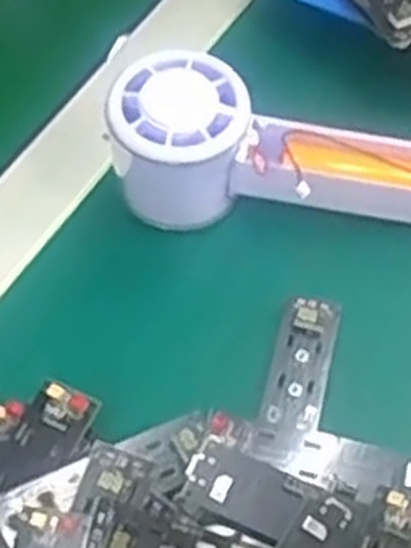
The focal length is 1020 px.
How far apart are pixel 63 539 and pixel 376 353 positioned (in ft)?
0.510

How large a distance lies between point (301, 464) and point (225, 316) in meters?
0.096

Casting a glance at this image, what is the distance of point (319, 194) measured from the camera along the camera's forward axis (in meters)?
0.437

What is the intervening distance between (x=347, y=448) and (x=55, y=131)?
0.227m

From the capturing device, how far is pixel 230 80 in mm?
421

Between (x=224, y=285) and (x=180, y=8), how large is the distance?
0.508 feet

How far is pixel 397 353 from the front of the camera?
42.7cm

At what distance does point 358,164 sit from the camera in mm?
426

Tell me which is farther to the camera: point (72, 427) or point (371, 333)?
point (371, 333)

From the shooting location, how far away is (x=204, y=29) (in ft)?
1.689

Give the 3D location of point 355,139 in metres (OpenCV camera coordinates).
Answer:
(0.063, -0.057, 0.427)

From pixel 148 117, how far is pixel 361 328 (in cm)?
12.6

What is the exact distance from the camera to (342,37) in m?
0.478

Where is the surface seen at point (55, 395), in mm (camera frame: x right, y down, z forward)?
(-55, 45, 384)

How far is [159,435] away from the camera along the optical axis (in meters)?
0.387

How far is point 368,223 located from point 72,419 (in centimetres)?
15.4

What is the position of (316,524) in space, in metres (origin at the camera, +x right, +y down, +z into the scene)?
(0.039, 0.087, 0.357)

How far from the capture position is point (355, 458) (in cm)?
38.1

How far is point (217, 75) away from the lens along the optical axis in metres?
0.422

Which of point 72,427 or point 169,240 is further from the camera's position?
point 169,240
